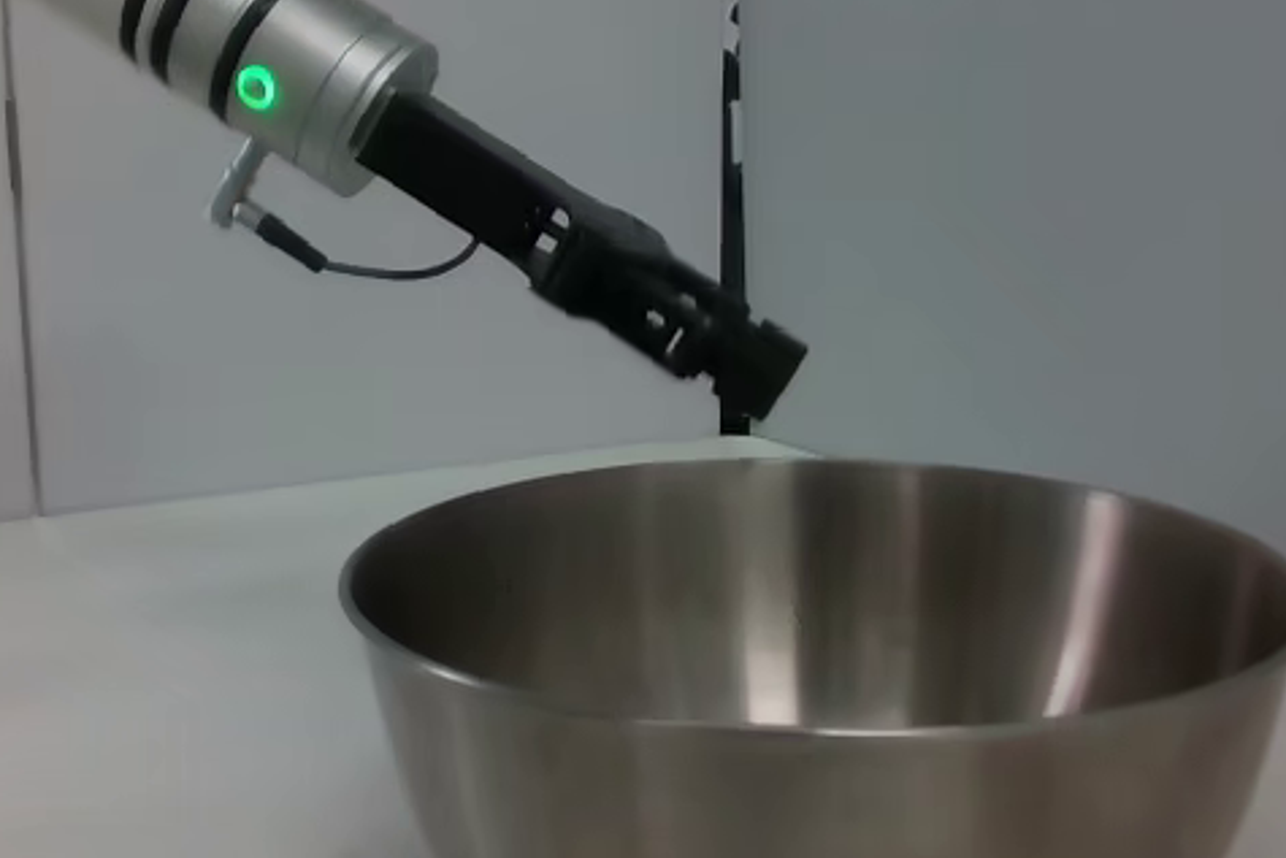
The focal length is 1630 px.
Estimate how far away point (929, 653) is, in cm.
45.8
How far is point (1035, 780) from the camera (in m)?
0.278
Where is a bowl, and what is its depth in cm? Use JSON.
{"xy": [743, 783], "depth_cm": 27.9}
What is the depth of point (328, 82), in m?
0.518
